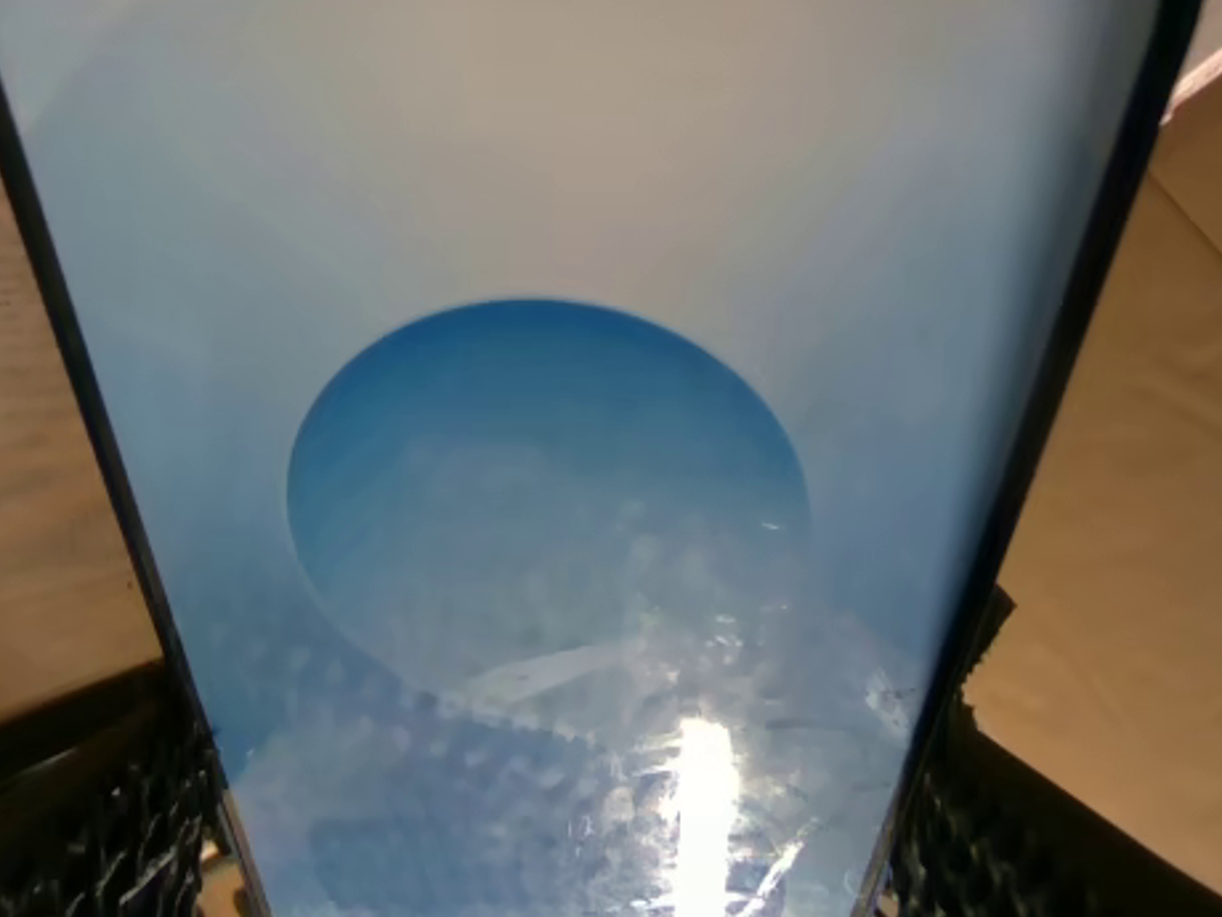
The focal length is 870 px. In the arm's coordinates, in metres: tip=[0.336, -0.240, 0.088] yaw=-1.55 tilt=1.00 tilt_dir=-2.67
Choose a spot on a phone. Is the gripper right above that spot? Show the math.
Phone: at (572, 267)
Where the gripper would land: (551, 750)
Gap right in the picture ≈ 0.022 m
Gap up in the picture ≈ 0.043 m
Picture right, in the arm's axes = (cos(yaw), sin(yaw)) = (cos(-1.55), sin(-1.55)) = (0.021, -1.000)
Picture up, in the arm's axes = (-sin(yaw), cos(yaw)) = (1.000, 0.021)
Move = gap right × picture right + gap up × picture up = 0.022 × (0.021, -1.000) + 0.043 × (1.000, 0.021) = (0.043, -0.021) m
Goal = tip + move = (0.336, -0.240) + (0.043, -0.021) = (0.379, -0.261) m
Length of the move = √(0.043² + (-0.021)²) = 0.048 m
Lined up (within 0.02 m)? 0.048 ≥ 0.02, so no
